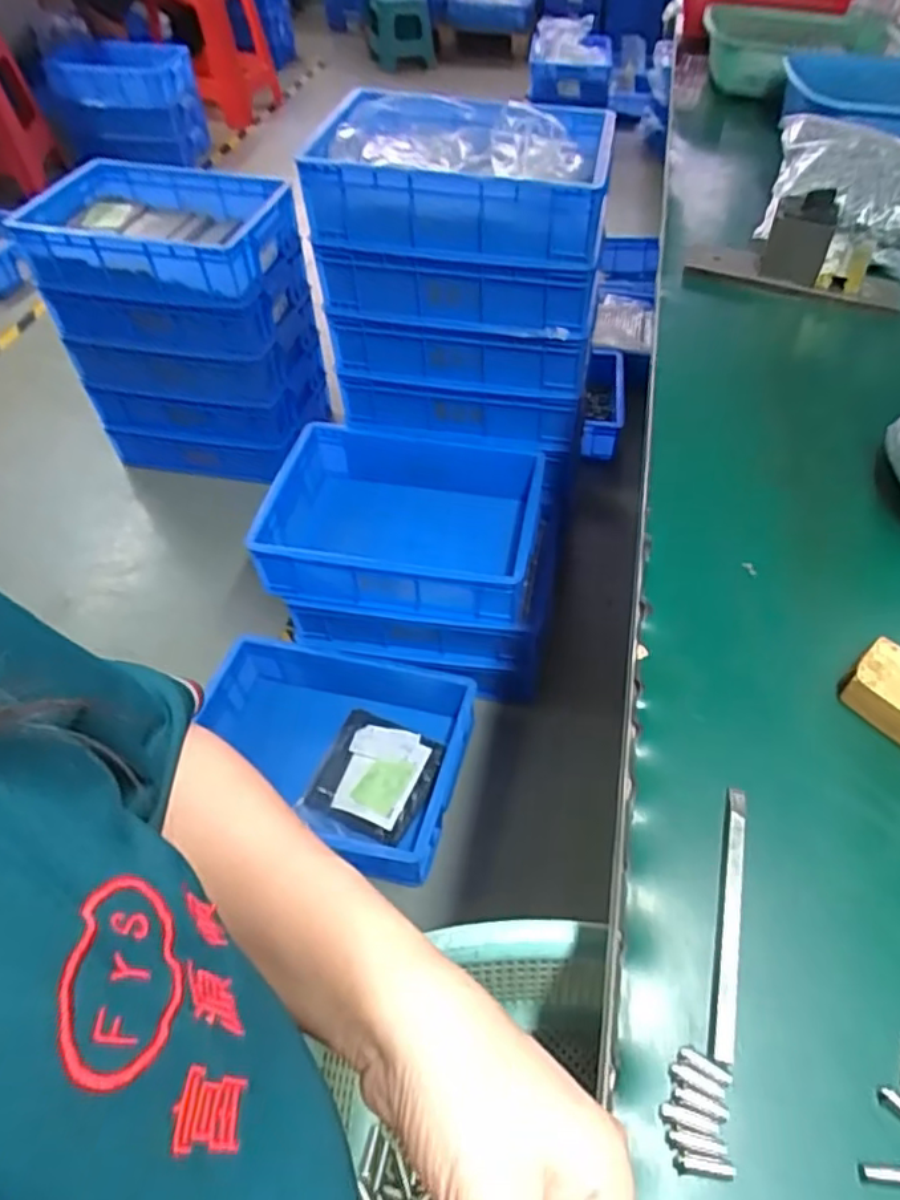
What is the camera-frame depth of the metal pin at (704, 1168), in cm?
27.7
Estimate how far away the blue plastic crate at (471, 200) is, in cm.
106.5
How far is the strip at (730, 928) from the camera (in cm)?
33.5
